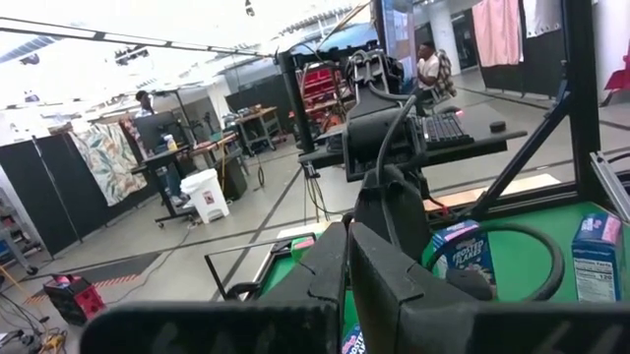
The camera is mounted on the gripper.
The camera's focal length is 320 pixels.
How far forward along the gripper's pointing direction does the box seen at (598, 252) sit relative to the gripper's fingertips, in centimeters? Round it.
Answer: 22
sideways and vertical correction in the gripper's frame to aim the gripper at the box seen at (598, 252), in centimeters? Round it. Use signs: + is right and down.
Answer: (+32, +15)
